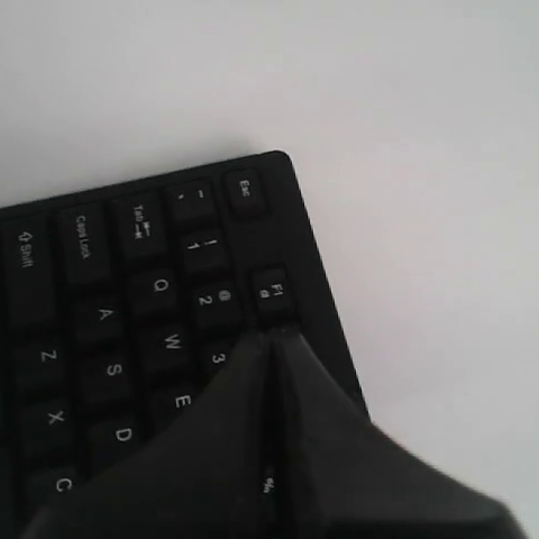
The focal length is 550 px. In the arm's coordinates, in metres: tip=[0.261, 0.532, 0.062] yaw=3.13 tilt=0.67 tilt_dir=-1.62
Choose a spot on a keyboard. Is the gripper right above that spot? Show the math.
Keyboard: pixel (74, 319)
Spot straight below the gripper: (257, 410)
Error right in the picture ≈ -0.059 m
Error up in the picture ≈ 0.026 m
Picture right, in the arm's axes = (cos(yaw), sin(yaw)) = (cos(3.13), sin(3.13)) = (-1.000, 0.012)
Picture up, in the arm's axes = (-sin(yaw), cos(yaw)) = (-0.012, -1.000)
Move = error right · picture right + error up · picture up = -0.059 · (-1.000, 0.012) + 0.026 · (-0.012, -1.000) = (0.059, -0.027) m
New position = tip + move = (0.261, 0.532) + (0.059, -0.027) = (0.320, 0.505) m
Distance to move = √(0.059² + (-0.027)²) = 0.065 m
Lined up (within 0.02 m)? 0.065 ≥ 0.02, so no
